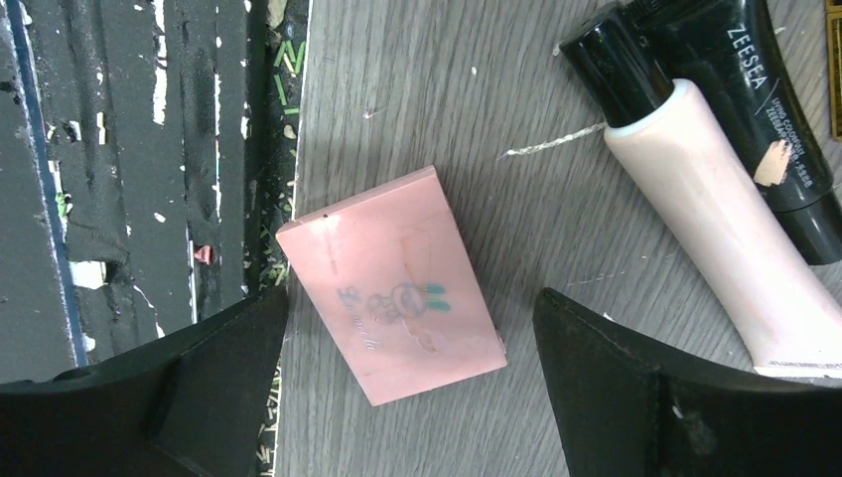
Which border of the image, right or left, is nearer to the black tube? Right.
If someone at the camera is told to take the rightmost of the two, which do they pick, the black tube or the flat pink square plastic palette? The black tube.
